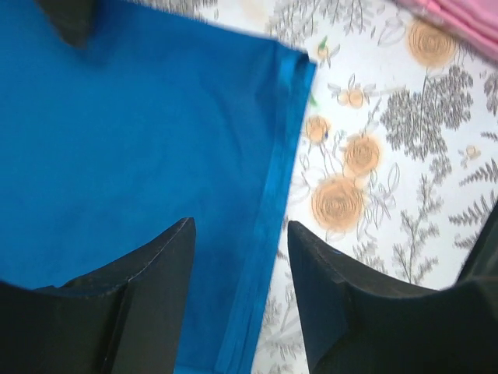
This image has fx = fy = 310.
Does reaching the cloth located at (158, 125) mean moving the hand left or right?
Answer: left
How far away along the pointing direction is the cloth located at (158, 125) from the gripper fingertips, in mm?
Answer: 86
